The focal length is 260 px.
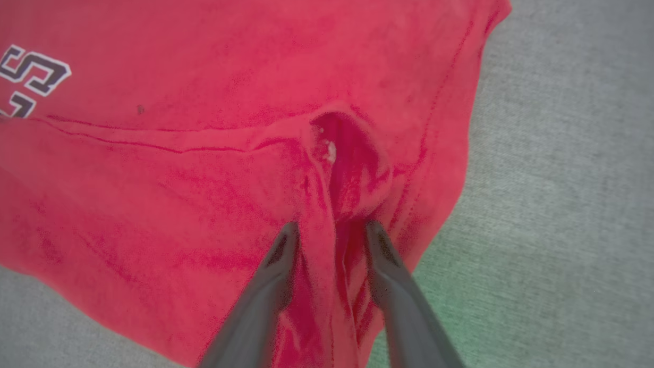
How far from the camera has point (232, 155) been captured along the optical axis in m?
0.119

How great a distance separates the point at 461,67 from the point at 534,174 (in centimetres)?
5.8

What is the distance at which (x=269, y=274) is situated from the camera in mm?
73

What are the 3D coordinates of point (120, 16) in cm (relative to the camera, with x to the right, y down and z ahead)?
(-11.9, -9.7, 14.3)

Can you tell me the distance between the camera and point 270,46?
0.129m

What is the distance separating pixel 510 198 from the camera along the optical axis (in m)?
0.114

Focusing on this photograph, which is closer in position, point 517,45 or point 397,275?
point 397,275

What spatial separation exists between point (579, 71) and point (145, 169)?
219 mm

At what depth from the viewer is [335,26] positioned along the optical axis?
0.410ft

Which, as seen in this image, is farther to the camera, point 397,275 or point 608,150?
point 608,150

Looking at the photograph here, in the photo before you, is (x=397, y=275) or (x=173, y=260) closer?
(x=397, y=275)

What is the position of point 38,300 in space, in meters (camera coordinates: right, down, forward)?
(-0.166, 0.067, 0.139)

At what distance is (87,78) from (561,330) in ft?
0.860

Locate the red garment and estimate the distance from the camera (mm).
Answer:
(172, 179), 123 mm

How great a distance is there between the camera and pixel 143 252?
12.4cm

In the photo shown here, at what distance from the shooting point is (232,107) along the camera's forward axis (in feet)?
0.413

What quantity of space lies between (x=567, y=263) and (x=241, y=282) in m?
0.140

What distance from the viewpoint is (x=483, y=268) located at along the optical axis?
110mm
